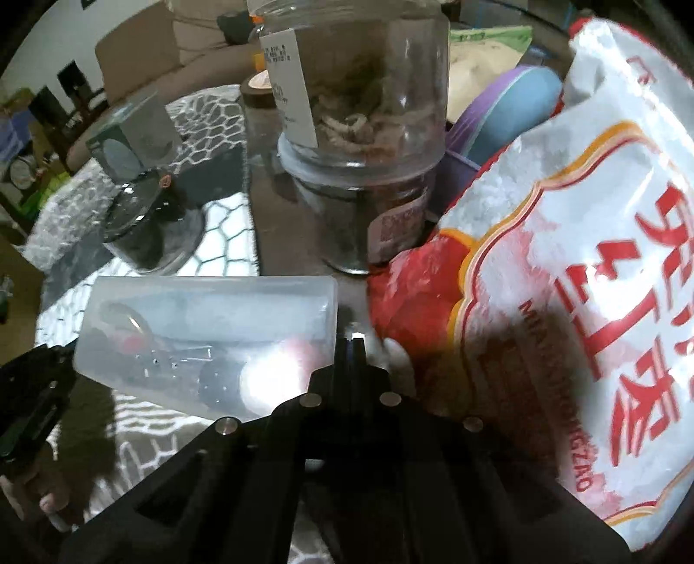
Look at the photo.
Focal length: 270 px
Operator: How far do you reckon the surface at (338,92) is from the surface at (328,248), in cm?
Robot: 10.2 centimetres.
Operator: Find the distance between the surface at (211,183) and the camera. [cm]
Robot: 24.6 centimetres.
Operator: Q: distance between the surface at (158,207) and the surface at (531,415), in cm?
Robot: 23.0 centimetres.
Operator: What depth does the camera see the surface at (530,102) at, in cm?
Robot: 9.5 centimetres.
